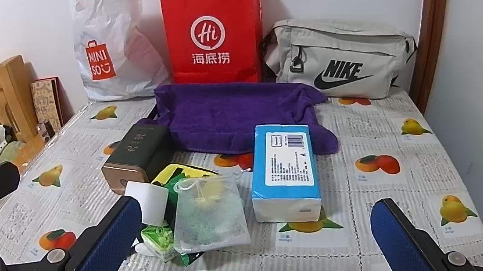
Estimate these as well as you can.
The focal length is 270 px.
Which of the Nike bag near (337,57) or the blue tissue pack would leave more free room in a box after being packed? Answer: the blue tissue pack
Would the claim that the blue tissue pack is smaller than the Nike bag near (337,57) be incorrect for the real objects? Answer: no
